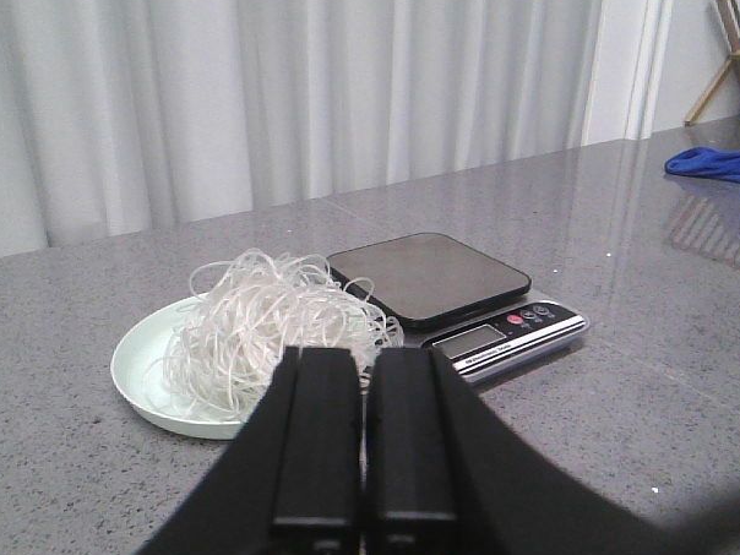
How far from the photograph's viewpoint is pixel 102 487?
1.125 feet

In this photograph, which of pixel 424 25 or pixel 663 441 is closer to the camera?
pixel 663 441

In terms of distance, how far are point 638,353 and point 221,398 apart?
1.014ft

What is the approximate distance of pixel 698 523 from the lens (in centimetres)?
31.7

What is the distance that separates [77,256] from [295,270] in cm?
35.6

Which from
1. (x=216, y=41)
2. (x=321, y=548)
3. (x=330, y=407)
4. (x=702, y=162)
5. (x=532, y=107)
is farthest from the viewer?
(x=532, y=107)

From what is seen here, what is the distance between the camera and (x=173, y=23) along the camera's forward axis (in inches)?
26.77

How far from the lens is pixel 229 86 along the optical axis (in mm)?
721

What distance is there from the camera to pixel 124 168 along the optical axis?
687mm

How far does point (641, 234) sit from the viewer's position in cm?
69.2

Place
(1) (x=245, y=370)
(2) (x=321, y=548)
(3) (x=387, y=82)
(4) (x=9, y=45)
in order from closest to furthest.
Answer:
(2) (x=321, y=548)
(1) (x=245, y=370)
(4) (x=9, y=45)
(3) (x=387, y=82)

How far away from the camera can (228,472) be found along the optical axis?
7.8 cm

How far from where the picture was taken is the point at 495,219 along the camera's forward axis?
745 mm

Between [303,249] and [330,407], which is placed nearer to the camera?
[330,407]

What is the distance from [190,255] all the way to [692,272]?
1.686 feet

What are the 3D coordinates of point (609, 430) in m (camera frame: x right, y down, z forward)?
(0.150, 0.095, 0.384)

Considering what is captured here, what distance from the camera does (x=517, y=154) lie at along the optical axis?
1.041 m

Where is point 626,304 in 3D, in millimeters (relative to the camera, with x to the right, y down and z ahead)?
(226, 23, 535)

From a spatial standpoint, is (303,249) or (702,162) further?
(702,162)

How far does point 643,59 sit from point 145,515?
1126 millimetres

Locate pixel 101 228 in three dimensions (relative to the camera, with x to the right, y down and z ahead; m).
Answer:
(-0.318, -0.058, 0.711)

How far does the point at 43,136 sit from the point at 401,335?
18.76 inches

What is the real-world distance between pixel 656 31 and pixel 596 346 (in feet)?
2.809
